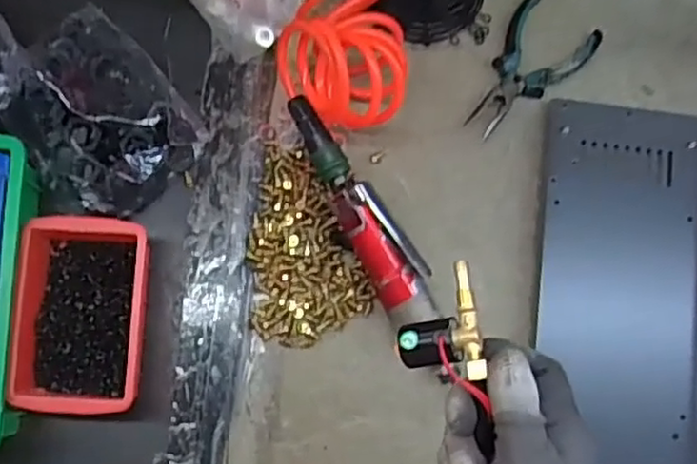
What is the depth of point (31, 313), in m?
0.543
